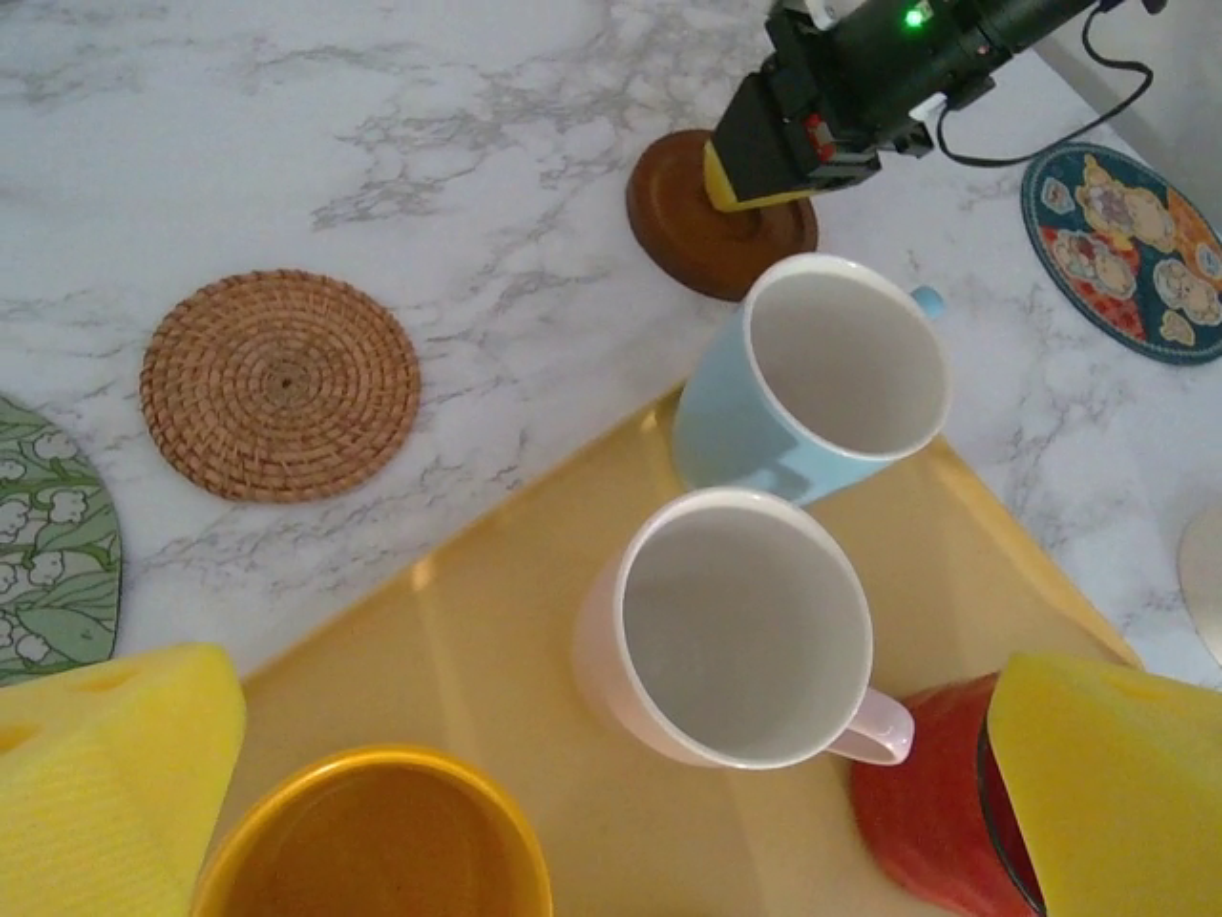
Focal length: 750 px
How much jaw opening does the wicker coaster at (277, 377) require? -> 0.106 meters
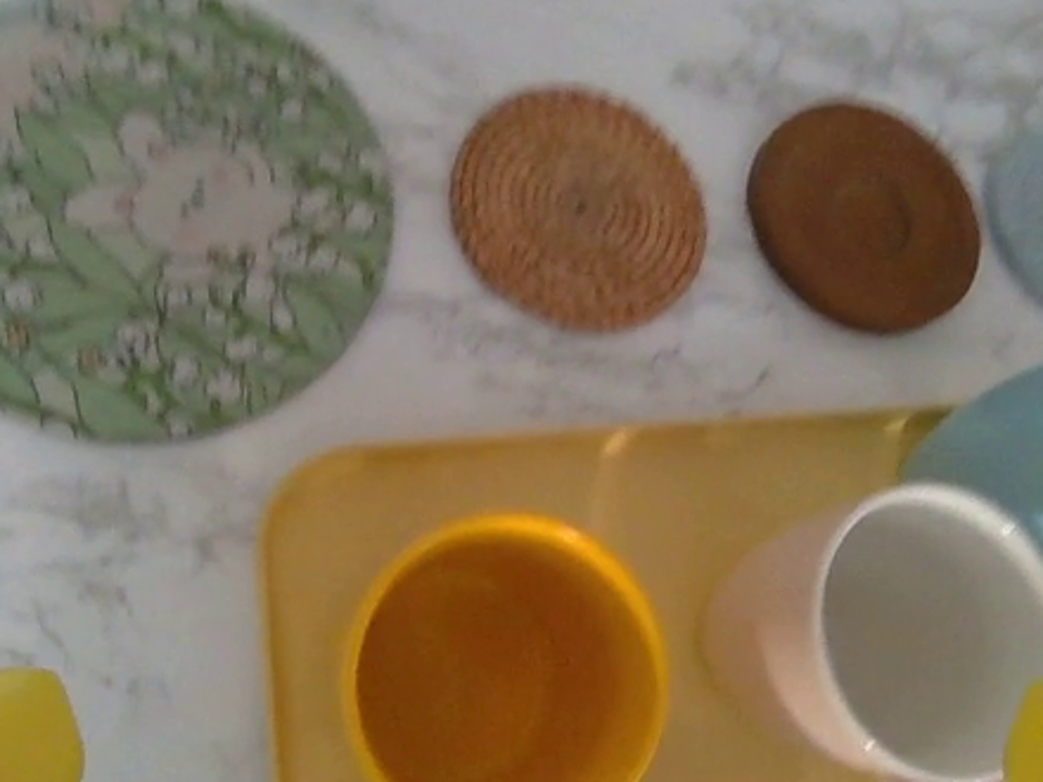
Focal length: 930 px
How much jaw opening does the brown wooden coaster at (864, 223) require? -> 0.108 meters
